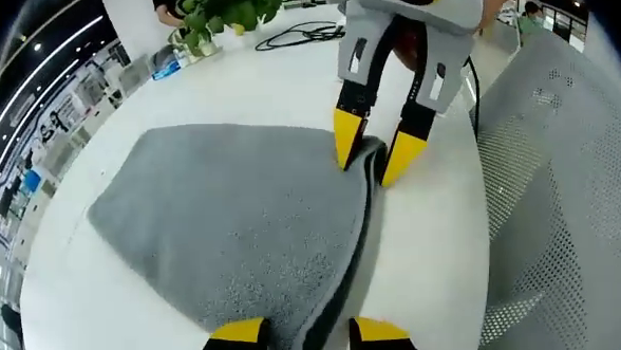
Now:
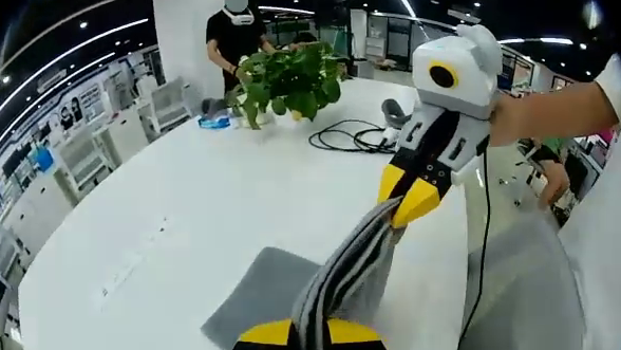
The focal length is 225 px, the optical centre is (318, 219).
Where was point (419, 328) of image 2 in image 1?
[402, 200]
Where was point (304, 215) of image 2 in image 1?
[233, 100]
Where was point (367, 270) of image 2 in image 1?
moved
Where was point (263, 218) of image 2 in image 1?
[189, 118]
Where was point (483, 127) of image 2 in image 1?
moved
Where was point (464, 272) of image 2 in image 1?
[464, 126]
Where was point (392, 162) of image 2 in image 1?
moved
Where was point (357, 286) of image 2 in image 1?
moved
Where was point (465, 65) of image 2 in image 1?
moved
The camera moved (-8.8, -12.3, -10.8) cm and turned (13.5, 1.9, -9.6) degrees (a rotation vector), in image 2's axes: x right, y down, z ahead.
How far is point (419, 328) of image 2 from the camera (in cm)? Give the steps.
Same point in image 1: (402, 200)
Lens distortion: too large to triangulate
Estimated depth ≈ 27.2 cm
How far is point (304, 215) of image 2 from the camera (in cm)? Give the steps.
Same point in image 1: (233, 100)
Lens distortion: too large to triangulate
Estimated depth ≈ 43.6 cm
